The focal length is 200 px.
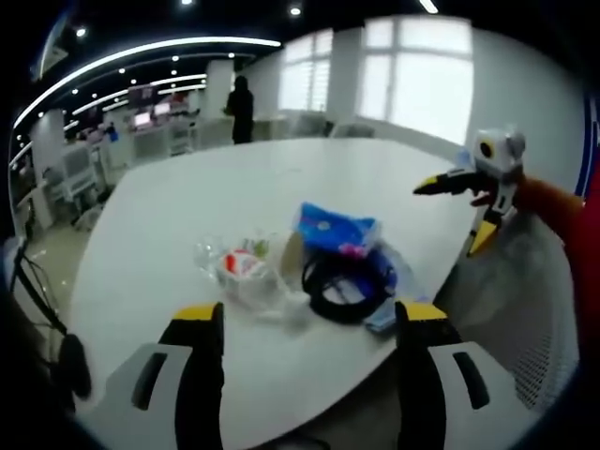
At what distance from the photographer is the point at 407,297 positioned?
0.24 meters

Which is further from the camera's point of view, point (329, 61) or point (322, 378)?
point (329, 61)

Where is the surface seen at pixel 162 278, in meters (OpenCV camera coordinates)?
(-0.228, 0.092, 0.242)

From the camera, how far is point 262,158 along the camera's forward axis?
822mm

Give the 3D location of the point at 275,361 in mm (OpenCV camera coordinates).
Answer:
(-35, 151, 172)

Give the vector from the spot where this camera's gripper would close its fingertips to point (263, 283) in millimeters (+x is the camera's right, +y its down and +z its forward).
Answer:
(-49, 24, 98)

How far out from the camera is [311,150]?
1.02 m

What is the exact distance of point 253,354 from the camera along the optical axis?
0.577 feet

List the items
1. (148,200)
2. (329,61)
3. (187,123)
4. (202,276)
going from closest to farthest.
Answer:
(202,276) < (148,200) < (187,123) < (329,61)

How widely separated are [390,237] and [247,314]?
0.30m

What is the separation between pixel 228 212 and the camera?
16.73 inches

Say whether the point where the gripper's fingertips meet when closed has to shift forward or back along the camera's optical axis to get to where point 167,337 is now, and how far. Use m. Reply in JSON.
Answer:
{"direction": "back", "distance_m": 0.064}

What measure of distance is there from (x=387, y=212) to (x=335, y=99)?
3.15 m

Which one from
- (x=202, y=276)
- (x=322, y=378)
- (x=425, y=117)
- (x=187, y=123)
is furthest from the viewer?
(x=187, y=123)

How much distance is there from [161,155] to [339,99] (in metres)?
2.77

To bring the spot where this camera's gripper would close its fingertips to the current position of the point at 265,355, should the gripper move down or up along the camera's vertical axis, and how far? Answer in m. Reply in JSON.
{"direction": "down", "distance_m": 0.097}

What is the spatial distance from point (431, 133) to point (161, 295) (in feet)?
8.92

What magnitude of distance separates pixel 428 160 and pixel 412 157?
187 millimetres

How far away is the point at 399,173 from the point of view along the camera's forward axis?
0.80 metres

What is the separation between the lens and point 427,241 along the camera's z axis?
1.239 ft

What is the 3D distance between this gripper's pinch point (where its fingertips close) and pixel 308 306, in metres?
0.13

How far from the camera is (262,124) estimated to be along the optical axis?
3.06 meters

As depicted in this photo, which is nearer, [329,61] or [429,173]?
[429,173]

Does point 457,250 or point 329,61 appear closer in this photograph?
point 457,250

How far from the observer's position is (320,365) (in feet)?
0.56

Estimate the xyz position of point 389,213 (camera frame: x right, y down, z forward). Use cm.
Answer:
(20.7, -1.8, 47.5)
